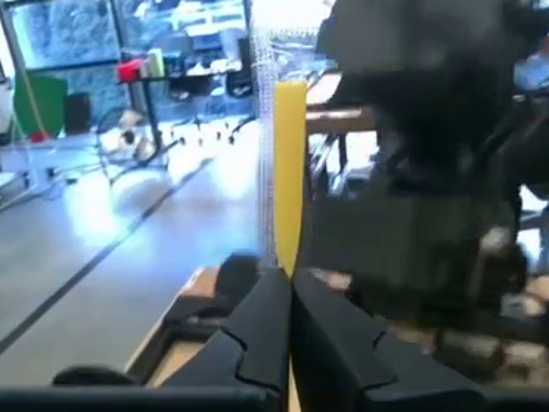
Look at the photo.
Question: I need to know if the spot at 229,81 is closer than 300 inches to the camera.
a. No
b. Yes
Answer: b.

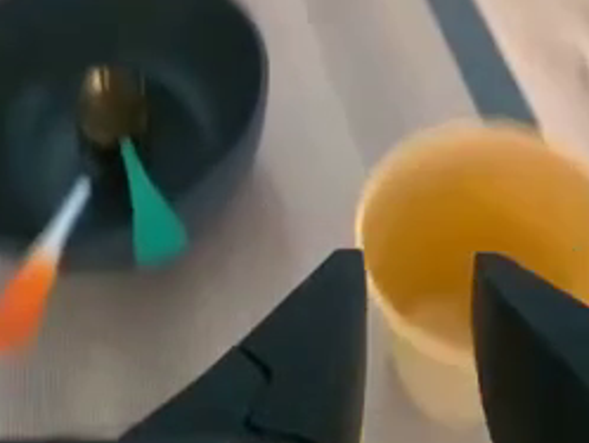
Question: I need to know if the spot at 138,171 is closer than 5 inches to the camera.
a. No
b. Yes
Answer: a.

